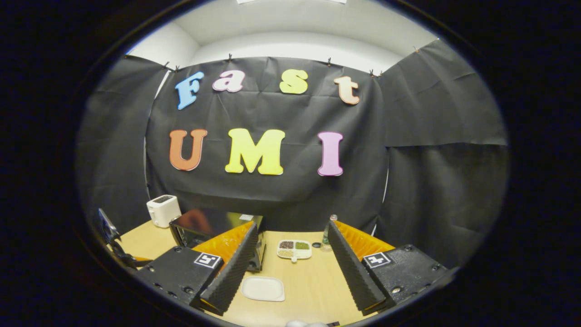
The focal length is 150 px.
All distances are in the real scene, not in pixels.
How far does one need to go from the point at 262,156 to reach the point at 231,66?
2.893 ft

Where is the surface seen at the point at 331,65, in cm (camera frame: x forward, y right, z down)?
(92.0, 34.3, -99.4)

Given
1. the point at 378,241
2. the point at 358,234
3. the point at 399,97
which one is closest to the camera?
the point at 378,241

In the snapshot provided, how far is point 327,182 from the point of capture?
86.2 cm

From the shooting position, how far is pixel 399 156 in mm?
764

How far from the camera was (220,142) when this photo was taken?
81.3 centimetres

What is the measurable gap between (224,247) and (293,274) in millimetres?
531

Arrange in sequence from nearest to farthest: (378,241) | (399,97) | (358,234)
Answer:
1. (378,241)
2. (358,234)
3. (399,97)

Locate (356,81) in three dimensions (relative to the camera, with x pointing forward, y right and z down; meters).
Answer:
(0.923, 0.545, -0.808)

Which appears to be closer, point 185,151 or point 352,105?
point 185,151

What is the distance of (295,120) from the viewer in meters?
0.887

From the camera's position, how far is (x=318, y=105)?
2.913ft

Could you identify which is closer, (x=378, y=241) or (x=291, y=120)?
(x=378, y=241)

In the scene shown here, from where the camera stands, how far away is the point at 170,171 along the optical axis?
0.751m

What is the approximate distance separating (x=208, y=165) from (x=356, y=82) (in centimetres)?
132.2

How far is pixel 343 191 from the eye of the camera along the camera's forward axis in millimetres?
867

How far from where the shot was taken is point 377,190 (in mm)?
872

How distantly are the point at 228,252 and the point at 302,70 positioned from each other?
1.234m

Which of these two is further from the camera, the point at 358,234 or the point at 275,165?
the point at 275,165

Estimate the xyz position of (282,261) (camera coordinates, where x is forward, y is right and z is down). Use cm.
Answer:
(49.9, -4.0, 46.7)

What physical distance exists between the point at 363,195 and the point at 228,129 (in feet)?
3.274

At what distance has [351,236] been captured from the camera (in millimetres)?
108

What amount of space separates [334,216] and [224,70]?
133.2 centimetres
